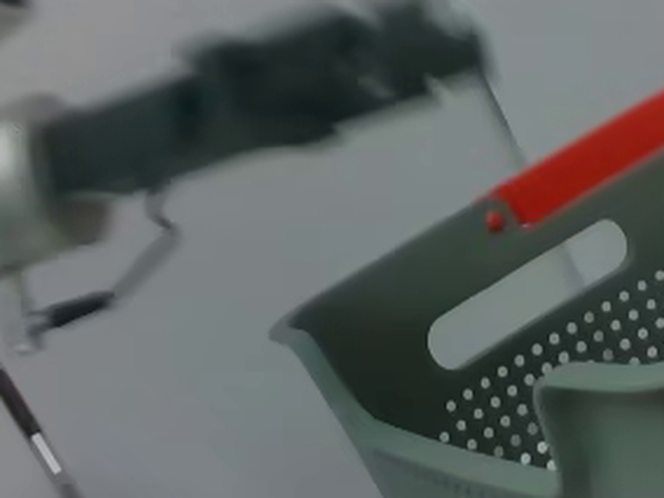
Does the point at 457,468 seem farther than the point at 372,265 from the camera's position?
No

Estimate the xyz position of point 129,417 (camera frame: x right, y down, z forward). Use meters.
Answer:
(-0.123, 0.103, 0.867)

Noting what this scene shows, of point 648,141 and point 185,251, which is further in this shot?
point 185,251

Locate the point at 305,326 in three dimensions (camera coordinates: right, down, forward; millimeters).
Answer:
(-12, 33, 609)

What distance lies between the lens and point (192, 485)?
879 mm

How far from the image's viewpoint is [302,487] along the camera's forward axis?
2.952 ft

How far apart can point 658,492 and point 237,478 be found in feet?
1.872

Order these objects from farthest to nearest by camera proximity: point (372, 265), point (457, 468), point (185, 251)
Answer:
point (185, 251)
point (372, 265)
point (457, 468)

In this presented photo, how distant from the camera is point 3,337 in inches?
33.25

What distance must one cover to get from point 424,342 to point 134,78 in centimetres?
31.0

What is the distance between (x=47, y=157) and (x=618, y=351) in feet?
0.955

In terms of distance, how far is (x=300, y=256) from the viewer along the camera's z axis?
0.899 m

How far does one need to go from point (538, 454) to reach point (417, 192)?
0.301 m

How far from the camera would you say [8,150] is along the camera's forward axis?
0.524 metres

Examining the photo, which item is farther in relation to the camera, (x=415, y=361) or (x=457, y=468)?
(x=415, y=361)

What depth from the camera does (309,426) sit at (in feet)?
2.955

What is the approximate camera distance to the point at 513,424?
65.3cm

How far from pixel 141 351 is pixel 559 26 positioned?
0.317 metres

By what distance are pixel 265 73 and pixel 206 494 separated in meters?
0.439

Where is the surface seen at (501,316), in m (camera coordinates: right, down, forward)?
(0.113, 0.045, 0.939)

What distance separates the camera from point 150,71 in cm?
86.9

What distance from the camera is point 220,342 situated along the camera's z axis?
2.896 ft

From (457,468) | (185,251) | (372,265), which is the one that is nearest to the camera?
(457,468)
